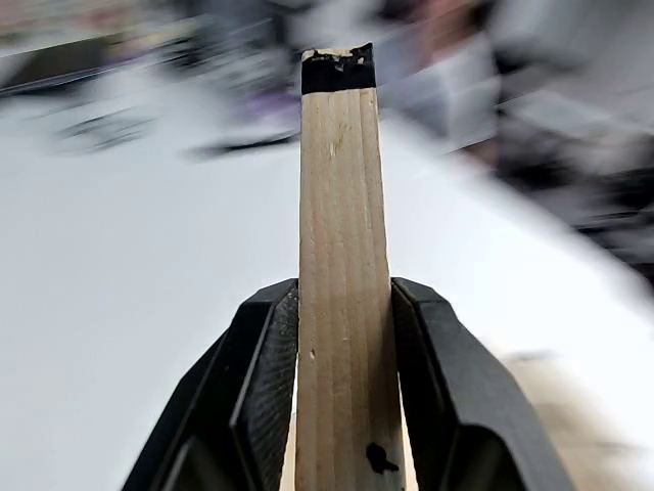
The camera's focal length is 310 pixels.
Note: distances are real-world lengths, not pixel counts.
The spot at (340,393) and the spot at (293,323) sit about 22 mm from each other.
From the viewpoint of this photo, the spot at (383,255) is 92 mm away.
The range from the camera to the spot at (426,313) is 71 mm.
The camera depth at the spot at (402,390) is 80 mm.
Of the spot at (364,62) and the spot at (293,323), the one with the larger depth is the spot at (364,62).
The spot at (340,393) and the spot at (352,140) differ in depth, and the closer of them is the spot at (340,393).
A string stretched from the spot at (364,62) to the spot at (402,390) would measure 113 mm.
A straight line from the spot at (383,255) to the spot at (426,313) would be 26 mm long.
